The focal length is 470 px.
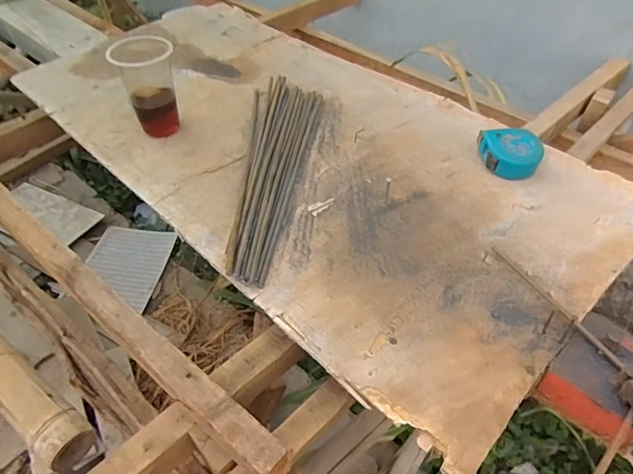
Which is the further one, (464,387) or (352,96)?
(352,96)

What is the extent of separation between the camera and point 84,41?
3.416 feet

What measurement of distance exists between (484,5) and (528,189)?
837 mm

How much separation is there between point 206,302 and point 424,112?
1168 mm

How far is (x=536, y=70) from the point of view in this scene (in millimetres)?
1272

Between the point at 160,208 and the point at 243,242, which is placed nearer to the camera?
the point at 243,242

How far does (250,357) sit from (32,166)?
2094 millimetres

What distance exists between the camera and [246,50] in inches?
38.80

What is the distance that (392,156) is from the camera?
716 millimetres

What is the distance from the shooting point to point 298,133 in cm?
75.6

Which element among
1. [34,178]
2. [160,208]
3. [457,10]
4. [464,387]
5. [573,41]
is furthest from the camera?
[34,178]

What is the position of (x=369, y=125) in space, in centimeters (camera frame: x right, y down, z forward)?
(8.8, -18.5, 77.2)

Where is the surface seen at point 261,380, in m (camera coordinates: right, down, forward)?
(-0.065, 0.171, 0.558)

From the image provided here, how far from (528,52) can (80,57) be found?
3.637 ft

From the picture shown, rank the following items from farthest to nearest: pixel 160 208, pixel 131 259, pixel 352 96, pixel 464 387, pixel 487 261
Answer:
pixel 131 259 → pixel 352 96 → pixel 160 208 → pixel 487 261 → pixel 464 387

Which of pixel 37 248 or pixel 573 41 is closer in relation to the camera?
pixel 37 248

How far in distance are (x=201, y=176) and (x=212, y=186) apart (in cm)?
3.4

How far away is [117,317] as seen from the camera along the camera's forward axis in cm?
53.6

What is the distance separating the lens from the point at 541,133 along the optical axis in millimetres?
897

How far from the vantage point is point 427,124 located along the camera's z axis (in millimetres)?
765

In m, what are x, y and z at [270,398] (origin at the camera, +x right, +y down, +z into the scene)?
(-0.061, 0.216, 0.625)

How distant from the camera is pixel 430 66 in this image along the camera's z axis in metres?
1.192

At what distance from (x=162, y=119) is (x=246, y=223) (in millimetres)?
270
